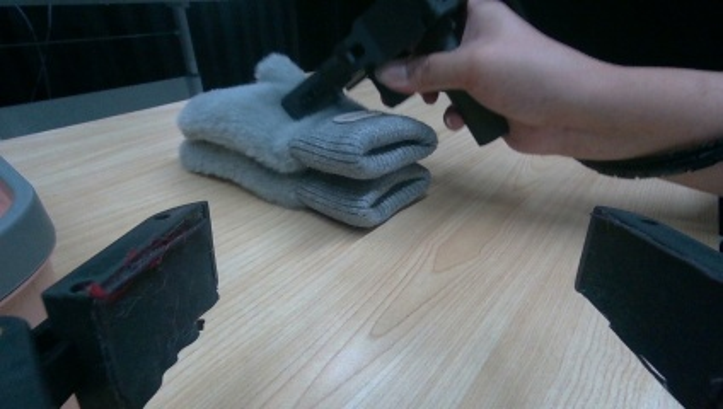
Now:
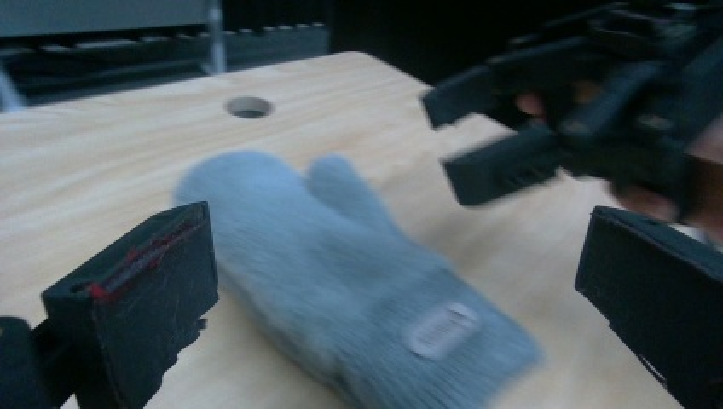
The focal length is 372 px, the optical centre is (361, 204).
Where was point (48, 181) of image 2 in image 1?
[83, 155]
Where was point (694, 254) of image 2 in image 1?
on the gripper
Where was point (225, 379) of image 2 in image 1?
[225, 217]
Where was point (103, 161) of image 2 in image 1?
[122, 143]
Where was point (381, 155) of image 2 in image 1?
hidden
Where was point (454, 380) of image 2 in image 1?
[365, 138]
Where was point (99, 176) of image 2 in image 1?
[120, 149]
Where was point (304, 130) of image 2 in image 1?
hidden
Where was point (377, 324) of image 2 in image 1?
[316, 132]
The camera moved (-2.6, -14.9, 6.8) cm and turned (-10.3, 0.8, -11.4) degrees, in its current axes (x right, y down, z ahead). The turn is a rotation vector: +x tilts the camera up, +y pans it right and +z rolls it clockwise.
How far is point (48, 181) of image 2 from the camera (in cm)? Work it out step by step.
In image 1: (83, 155)
Lens distortion: small
With the camera's turn undone = (83, 155) rotated by (10.3, -0.8, 11.4) degrees = (82, 25)
Parallax in y = 25 - 181 = -156 px
Pixels from centre = 25 - 204 = -179 px
Depth = (focal length * move down - pixels from centre * move ahead) / parallax = (372 * (-14.9) - (-179) * 6.8) / (-156) = (-5542.8 - (-1217.2)) / (-156) = -4325.6 / (-156) = 27.7 cm
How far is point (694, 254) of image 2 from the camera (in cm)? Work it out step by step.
In image 1: it moves with the camera, so can't triangulate
Estimated depth ≈ 6.6 cm
